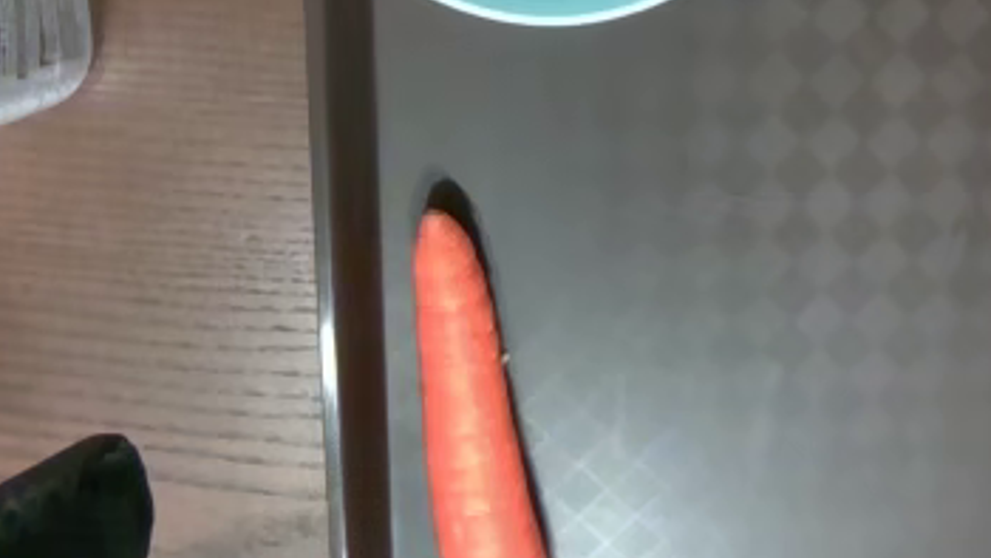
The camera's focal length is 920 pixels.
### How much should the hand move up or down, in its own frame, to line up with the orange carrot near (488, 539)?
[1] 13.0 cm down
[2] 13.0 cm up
[1] 13.0 cm down

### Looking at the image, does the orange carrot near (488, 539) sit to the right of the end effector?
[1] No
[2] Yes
[1] No

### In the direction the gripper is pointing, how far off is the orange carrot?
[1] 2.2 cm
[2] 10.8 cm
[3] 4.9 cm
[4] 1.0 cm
[2] 10.8 cm

